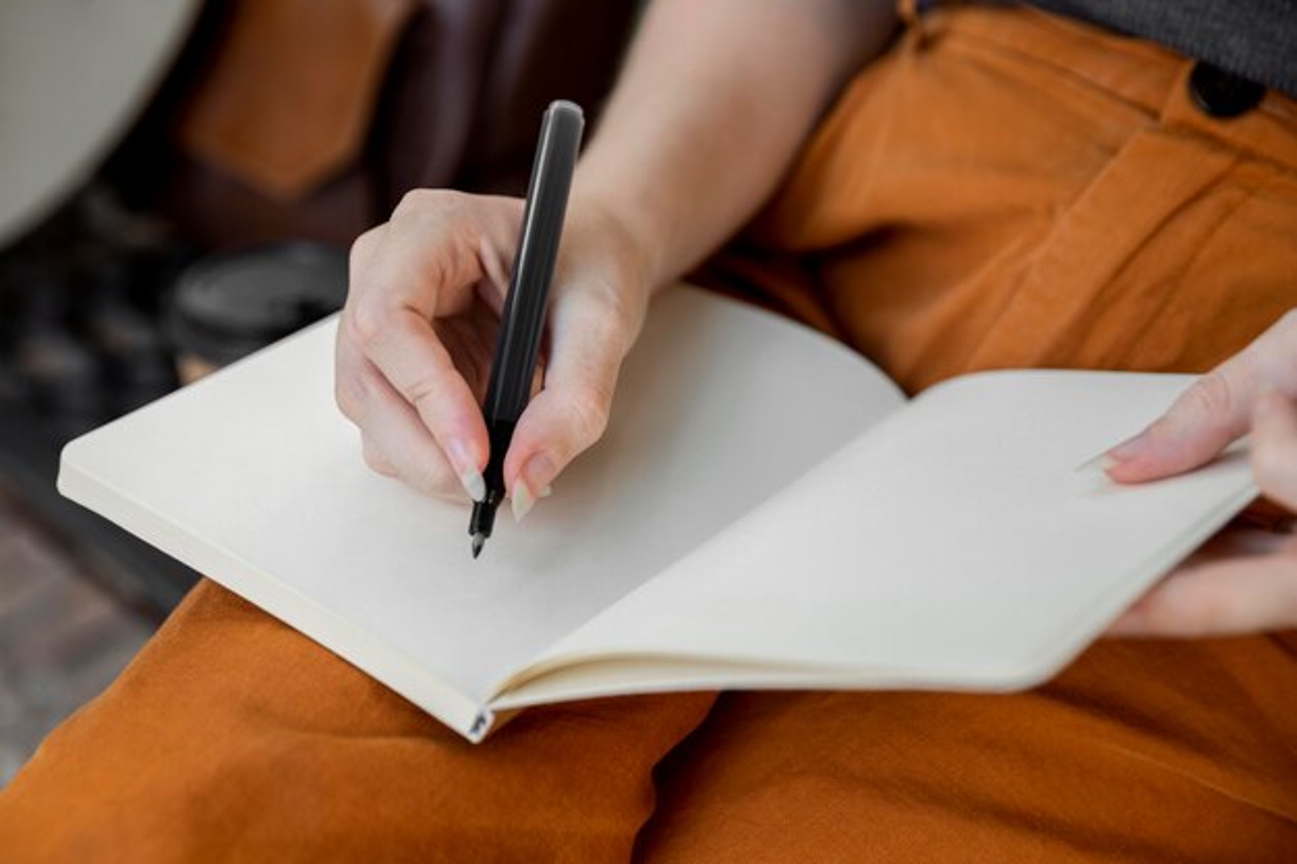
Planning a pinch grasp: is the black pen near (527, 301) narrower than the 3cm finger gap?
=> yes
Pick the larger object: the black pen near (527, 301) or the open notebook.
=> the open notebook
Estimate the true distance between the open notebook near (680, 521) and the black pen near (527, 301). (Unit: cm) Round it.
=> about 7cm
